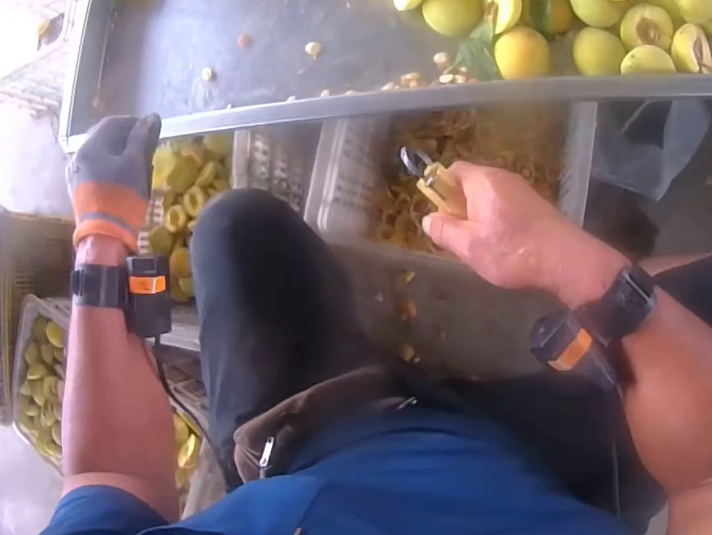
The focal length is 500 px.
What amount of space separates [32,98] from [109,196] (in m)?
1.048

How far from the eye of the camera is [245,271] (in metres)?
0.494

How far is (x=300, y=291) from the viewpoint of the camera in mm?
513

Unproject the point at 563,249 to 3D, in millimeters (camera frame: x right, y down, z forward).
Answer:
(142, -9, 322)

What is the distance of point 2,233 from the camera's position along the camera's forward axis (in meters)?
0.847

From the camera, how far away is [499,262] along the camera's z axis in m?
0.340

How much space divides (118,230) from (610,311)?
15.22 inches

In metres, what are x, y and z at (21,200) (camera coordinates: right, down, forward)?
(-0.986, -0.164, 1.213)

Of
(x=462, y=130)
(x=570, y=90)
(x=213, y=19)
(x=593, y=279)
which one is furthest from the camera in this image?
(x=462, y=130)

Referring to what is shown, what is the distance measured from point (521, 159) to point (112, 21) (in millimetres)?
706

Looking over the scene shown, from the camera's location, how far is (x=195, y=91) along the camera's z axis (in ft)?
1.896

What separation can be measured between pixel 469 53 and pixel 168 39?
1.328 feet

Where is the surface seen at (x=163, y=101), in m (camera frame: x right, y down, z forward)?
(-0.255, -0.212, 0.592)

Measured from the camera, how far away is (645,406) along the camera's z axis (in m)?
0.310

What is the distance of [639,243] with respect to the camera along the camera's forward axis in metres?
0.699

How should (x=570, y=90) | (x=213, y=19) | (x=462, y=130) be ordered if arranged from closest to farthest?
(x=570, y=90) < (x=213, y=19) < (x=462, y=130)

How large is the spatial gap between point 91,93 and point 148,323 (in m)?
0.441

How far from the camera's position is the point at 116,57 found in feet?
2.036

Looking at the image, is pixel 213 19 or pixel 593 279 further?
pixel 213 19

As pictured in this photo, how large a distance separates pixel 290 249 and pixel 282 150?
0.399 m

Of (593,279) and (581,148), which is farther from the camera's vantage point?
(581,148)

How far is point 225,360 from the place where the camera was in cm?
50.6
